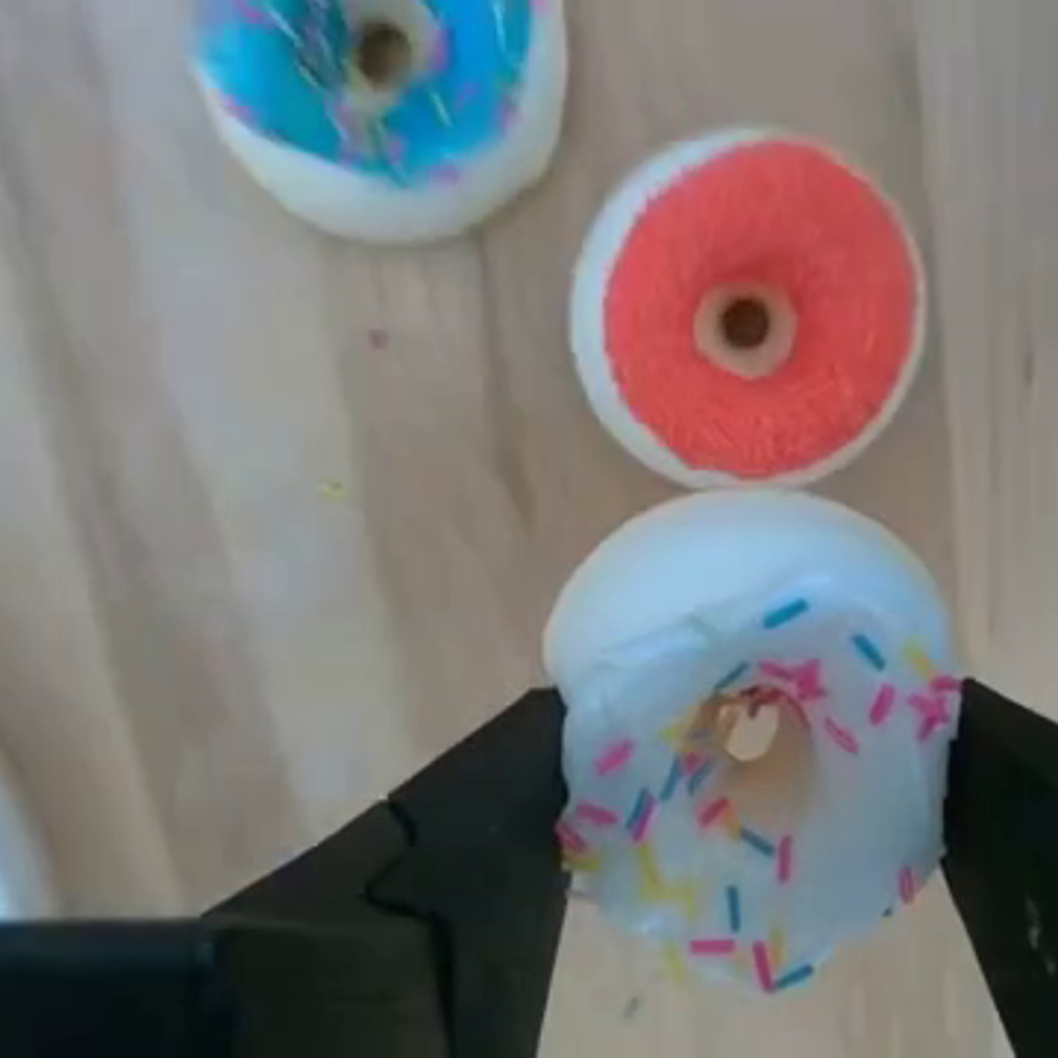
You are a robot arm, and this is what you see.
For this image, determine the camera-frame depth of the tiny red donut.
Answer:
around 0.125 m
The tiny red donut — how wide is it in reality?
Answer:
around 0.045 m
